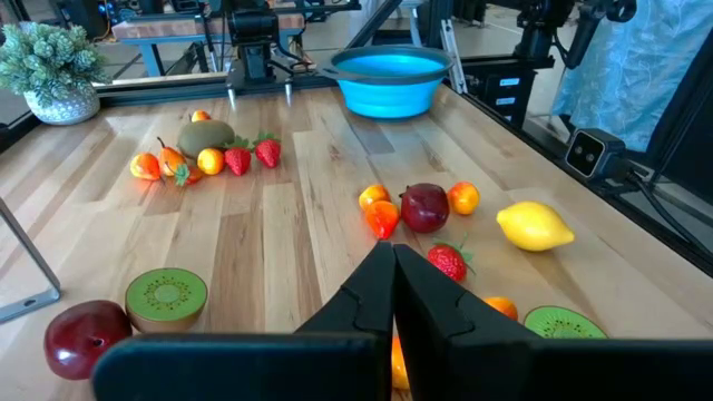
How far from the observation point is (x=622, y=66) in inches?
78.89

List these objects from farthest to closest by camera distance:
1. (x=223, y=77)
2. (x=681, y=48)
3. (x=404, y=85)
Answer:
(x=681, y=48) → (x=223, y=77) → (x=404, y=85)

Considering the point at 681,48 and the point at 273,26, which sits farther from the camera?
the point at 681,48

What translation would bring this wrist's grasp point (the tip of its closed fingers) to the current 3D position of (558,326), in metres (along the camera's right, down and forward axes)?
(0.117, 0.060, 0.119)

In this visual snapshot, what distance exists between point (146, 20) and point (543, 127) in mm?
2562

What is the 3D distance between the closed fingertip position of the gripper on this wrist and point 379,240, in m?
0.239

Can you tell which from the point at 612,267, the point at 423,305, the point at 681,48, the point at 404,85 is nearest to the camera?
the point at 423,305

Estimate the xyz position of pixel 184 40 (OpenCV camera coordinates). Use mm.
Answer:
(-813, -759, 1669)

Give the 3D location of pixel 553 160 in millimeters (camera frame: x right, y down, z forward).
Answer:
(252, -55, 464)

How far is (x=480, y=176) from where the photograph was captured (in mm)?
440

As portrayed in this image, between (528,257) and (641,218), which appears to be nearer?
(528,257)

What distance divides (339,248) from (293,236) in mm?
50

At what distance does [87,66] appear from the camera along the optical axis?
563 mm

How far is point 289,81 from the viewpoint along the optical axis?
714 millimetres

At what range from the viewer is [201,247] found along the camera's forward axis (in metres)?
0.345

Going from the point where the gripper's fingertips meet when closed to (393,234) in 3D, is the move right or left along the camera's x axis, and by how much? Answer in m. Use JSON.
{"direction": "right", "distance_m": 0.024}

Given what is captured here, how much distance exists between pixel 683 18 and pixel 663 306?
2.173 metres

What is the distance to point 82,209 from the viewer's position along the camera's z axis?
1.310ft

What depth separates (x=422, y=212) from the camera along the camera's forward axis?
1.090 feet

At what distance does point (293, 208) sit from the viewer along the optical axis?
394 millimetres

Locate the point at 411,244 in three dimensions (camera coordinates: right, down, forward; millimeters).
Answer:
(50, 39, 341)

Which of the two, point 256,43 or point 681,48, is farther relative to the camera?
point 681,48

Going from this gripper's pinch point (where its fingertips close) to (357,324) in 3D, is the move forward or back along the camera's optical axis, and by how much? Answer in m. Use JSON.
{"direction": "back", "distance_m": 0.048}

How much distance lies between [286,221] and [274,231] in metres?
0.019

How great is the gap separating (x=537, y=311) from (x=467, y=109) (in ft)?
1.490

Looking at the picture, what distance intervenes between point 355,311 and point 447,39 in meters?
0.753

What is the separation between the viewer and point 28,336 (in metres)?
0.266
